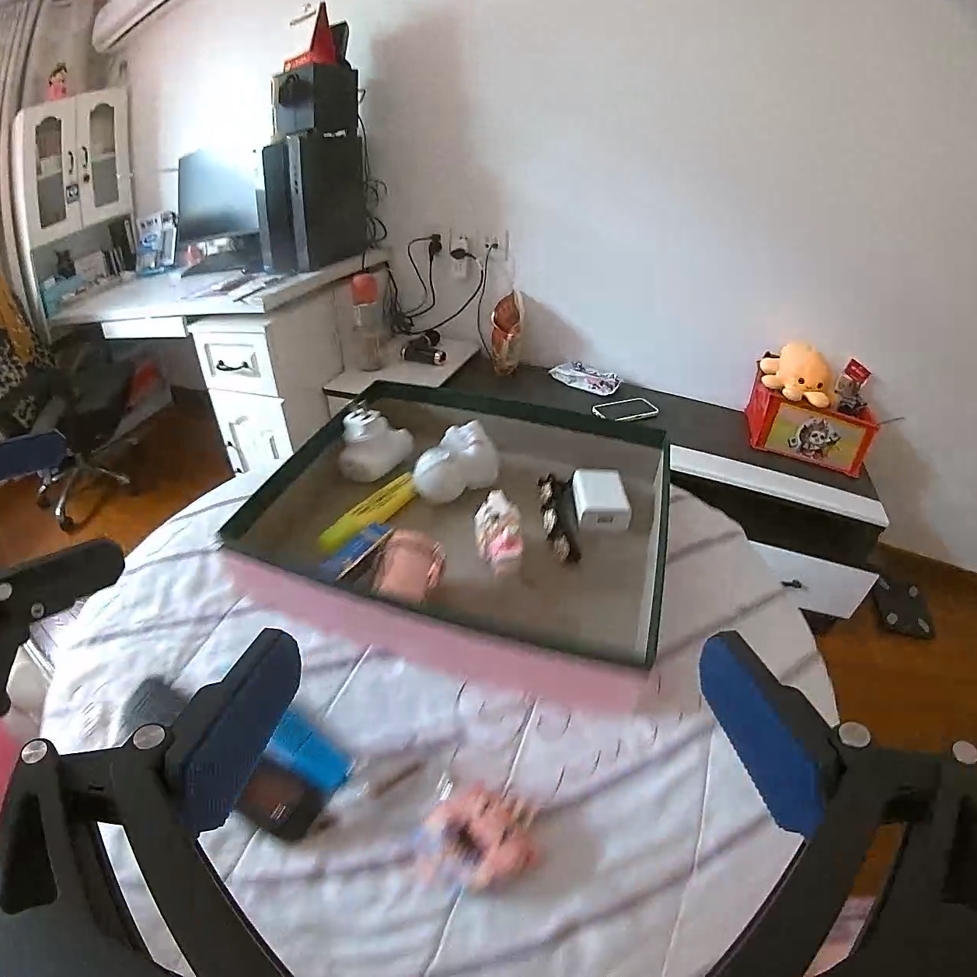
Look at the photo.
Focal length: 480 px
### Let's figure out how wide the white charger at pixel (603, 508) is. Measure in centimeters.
4.2 centimeters

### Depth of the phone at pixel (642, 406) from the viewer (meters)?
1.182 meters

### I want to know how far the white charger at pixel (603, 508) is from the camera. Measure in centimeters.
35.6 centimeters

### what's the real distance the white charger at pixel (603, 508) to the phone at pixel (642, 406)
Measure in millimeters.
910 millimeters

